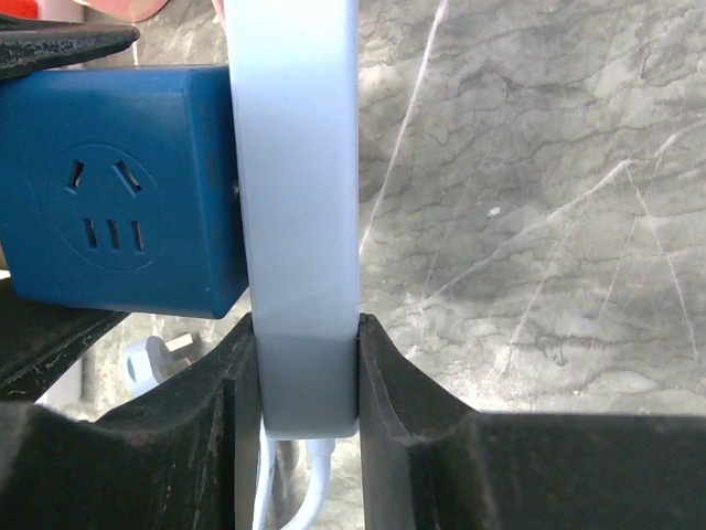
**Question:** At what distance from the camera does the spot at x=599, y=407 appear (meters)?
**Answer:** From the lens, the spot at x=599, y=407 is about 0.176 meters away.

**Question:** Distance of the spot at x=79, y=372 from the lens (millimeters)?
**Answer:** From the lens, the spot at x=79, y=372 is about 344 millimeters away.

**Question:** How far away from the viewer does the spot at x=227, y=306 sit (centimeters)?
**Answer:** From the viewpoint of this photo, the spot at x=227, y=306 is 11.8 centimeters away.

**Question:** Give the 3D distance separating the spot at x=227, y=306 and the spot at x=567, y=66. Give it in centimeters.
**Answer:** The spot at x=227, y=306 and the spot at x=567, y=66 sit about 14.4 centimeters from each other.

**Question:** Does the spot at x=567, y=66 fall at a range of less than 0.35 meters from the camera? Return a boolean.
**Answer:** True

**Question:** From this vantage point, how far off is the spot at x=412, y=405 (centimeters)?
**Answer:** The camera is separated from the spot at x=412, y=405 by 7.8 centimeters.

